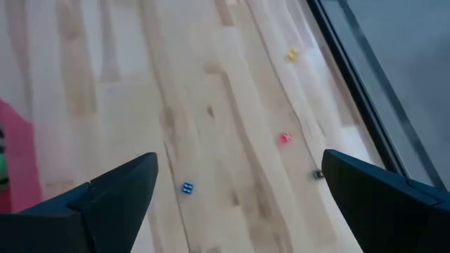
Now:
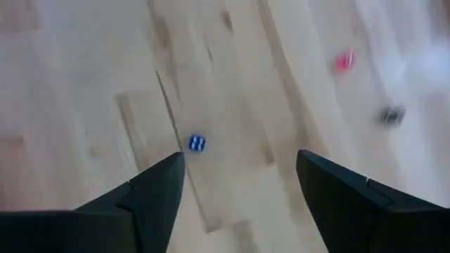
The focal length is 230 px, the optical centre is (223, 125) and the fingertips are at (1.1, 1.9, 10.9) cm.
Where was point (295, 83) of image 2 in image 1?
[253, 151]
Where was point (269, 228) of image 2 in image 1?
out of view
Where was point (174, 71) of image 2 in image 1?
[175, 141]
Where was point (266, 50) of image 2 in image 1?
[234, 130]
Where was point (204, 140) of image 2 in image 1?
[192, 186]
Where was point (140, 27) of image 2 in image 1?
[156, 114]
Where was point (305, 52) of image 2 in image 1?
[259, 131]
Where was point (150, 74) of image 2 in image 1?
[159, 144]
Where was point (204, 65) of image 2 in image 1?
[195, 139]
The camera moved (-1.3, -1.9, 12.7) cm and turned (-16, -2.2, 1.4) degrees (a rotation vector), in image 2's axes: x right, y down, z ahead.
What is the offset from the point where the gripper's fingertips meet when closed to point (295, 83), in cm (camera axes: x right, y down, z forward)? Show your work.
Same point in image 1: (253, 151)
Lens distortion: small
Corrected for the turn = (253, 151) rotated by (16, 2.2, -1.4) degrees = (262, 85)
Disparity in x = 262 - 295 = -33 px
Pixels from centre = 262 - 223 = 39 px
Depth = (focal length × move right - pixels from centre × move ahead) / disparity = (230 × (-1.3) - 39 × 12.7) / (-33) = (-299 - 495.3) / (-33) = -794.3 / (-33) = 24.1 cm
Right of the camera = (x - centre x) × depth / focal length = (295 - 223) × 24.1 / 230 = 7.5 cm
Down from the camera = (y - centre y) × depth / focal length = (83 - 125) × 24.1 / 230 = -4.4 cm
From the fingertips = (right, down, depth) - fingertips = (7.5, -4.4, 24.1) - (1.1, 1.9, 10.9) = (6.4, -6.3, 13.2) cm
Would closing now pinch that exact spot? no
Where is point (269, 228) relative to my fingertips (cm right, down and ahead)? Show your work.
Same point in image 1: out of view, so can't triangulate
Depth by eye ≈ 23.1 cm
Right of the camera = (x - centre x) × depth / focal length = (269 - 223) × 23.1 / 230 = 4.6 cm
Down from the camera = (y - centre y) × depth / focal length = (228 - 125) × 23.1 / 230 = 10.3 cm
From the fingertips = (right, down, depth) - fingertips = (4.6, 10.3, 23.1) - (1.1, 1.9, 10.9) = (3.5, 8.4, 12.2) cm
Would closing now pinch that exact spot? no
